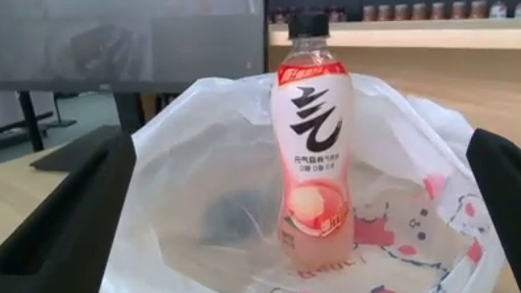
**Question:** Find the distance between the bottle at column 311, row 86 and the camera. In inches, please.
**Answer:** Approx. 12.2 inches.

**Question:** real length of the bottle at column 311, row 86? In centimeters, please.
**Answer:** Approx. 20.7 centimeters.

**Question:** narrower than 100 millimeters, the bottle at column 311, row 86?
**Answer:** Yes.

